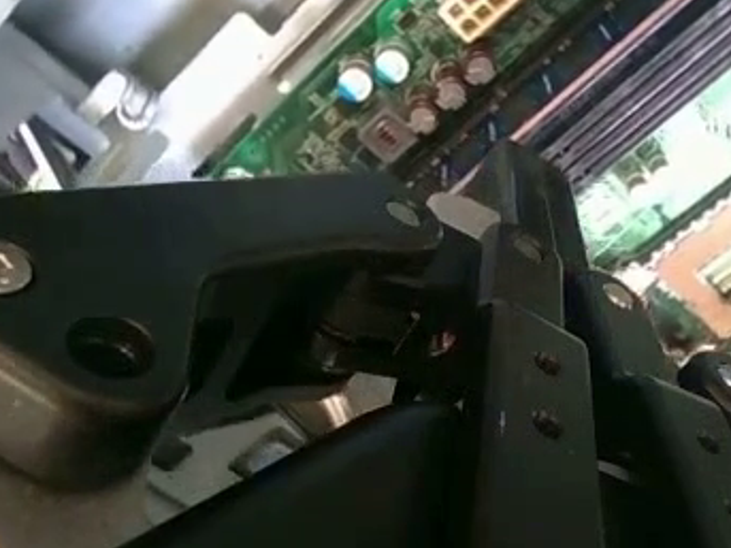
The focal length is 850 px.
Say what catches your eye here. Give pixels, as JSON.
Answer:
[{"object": "ram", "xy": [674, 9]}]

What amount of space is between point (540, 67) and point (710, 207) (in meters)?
0.068

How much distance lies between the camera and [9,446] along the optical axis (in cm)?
7.0

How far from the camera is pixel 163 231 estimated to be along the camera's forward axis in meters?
0.087

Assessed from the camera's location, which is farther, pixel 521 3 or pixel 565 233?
pixel 521 3

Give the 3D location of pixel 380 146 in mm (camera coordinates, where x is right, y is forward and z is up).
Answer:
(4, 204, 31)

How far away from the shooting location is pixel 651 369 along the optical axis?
0.104 meters

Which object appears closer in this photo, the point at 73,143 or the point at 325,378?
the point at 325,378

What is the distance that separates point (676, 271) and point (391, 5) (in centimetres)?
10.5

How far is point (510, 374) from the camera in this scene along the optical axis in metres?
0.086

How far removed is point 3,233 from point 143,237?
1.2 centimetres

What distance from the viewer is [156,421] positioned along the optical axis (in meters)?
0.072

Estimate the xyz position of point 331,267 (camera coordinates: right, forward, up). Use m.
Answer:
(-0.004, 0.100, 0.001)

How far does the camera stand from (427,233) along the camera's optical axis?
0.114 metres

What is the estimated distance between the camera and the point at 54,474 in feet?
0.232

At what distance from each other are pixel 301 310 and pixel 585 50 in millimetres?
98

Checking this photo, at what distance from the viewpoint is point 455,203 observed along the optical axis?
0.429 feet

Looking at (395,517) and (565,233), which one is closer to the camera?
(395,517)
